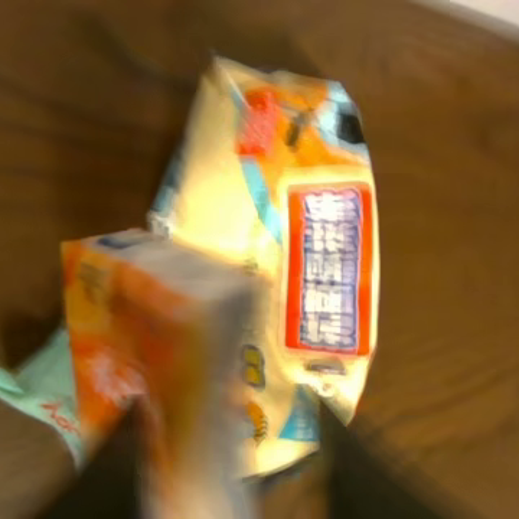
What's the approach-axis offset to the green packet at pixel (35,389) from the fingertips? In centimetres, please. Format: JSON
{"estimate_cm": 6.5}
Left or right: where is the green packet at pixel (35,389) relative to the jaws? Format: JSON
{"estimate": "left"}
